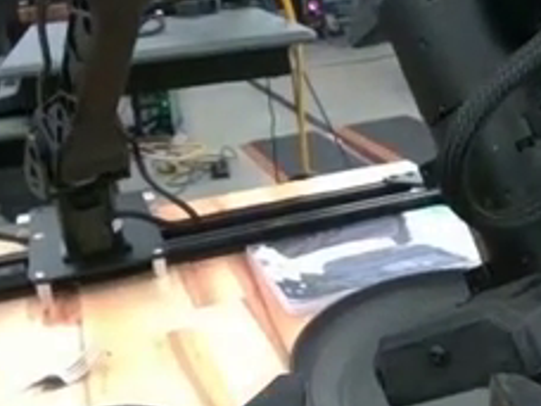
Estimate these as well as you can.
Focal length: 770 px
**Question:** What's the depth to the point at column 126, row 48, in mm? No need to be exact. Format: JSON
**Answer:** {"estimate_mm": 565}

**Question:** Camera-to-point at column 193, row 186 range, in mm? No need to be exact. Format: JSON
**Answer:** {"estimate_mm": 3436}

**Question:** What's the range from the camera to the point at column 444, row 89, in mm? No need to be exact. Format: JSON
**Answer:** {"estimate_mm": 259}

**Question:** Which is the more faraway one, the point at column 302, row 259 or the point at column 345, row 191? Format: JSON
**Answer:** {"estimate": "point at column 345, row 191"}

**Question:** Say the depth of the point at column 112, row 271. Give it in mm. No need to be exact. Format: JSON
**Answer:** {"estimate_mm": 753}

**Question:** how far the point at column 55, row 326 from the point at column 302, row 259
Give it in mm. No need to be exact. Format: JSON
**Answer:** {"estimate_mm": 234}

